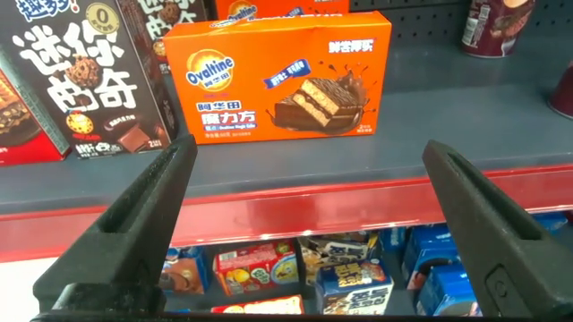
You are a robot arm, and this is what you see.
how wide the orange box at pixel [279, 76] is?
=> About 10.4 cm
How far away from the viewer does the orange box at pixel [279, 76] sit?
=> About 24.0 cm
